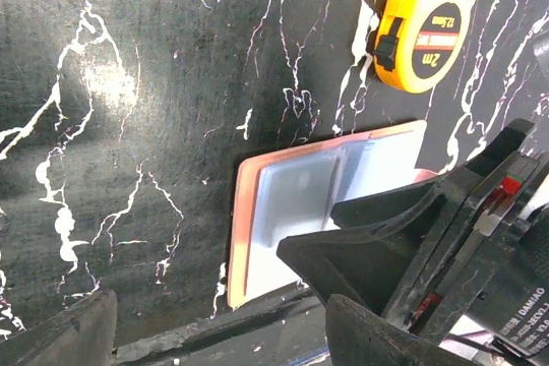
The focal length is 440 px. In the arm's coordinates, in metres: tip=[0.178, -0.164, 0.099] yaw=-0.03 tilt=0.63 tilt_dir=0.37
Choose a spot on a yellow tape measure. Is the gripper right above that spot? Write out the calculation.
Yellow tape measure: at (422, 24)
Spot straight below the gripper: (119, 195)
Gap right in the image ≈ 0.167 m
Gap up in the image ≈ 0.061 m
Image right, in the arm's axes = (cos(yaw), sin(yaw)) = (cos(-0.03), sin(-0.03)) = (1.000, -0.030)
Image up, in the arm's axes = (-sin(yaw), cos(yaw)) = (0.030, 1.000)
Move = gap right × image right + gap up × image up = 0.167 × (1.000, -0.030) + 0.061 × (0.030, 1.000) = (0.169, 0.056) m
New position = tip + move = (0.178, -0.164) + (0.169, 0.056) = (0.347, -0.108) m
Distance to move = √(0.169² + 0.056²) = 0.178 m
Lined up (within 0.02 m)? 0.178 ≥ 0.02, so no
